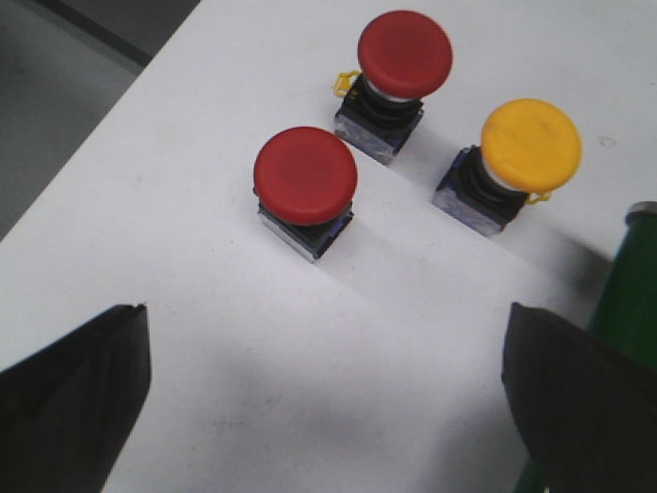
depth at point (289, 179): 183 millimeters.
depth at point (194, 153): 262 millimeters.
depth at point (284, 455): 233 millimeters.
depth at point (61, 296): 243 millimeters.
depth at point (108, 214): 253 millimeters.
